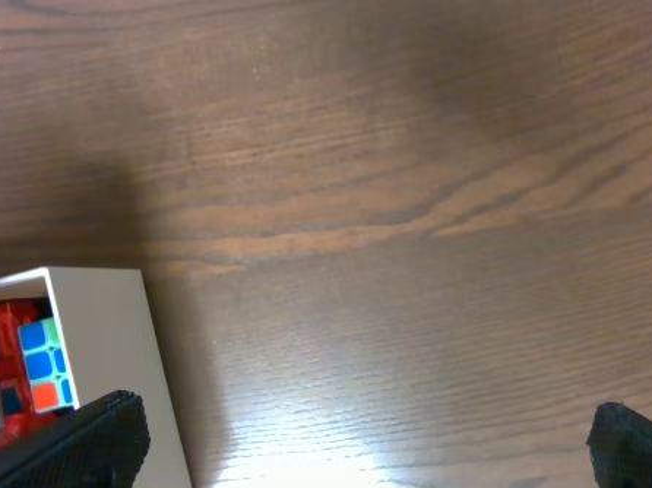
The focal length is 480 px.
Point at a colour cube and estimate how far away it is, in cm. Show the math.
Location: (41, 349)
Edges: (37, 322), (55, 407)
Size in pixels = √((55 - 37)² + (407 - 322)²) = 87 px
True size ≈ 5.5 cm
Distance = focal length · true size / size in pixels = 480 · 5.5 / 87 = 30.3 cm
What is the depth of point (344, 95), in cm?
35.3
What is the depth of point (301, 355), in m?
0.34
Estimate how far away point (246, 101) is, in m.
0.36
